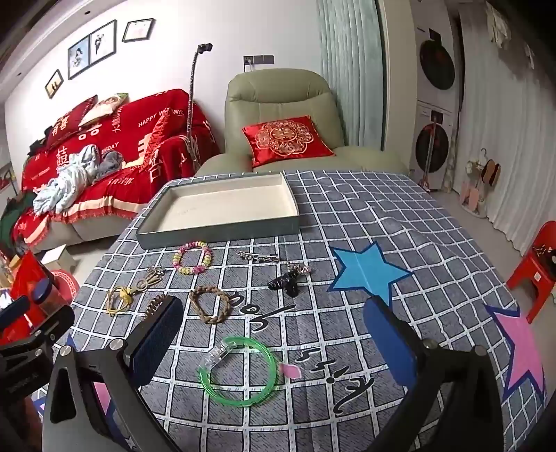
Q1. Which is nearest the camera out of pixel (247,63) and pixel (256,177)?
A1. pixel (256,177)

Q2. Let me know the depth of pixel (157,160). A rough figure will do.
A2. around 879 mm

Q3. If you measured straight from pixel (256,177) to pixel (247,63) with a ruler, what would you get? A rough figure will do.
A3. around 1569 mm

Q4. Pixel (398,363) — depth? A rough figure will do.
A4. around 62 mm

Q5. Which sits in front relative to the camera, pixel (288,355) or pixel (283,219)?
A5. pixel (288,355)

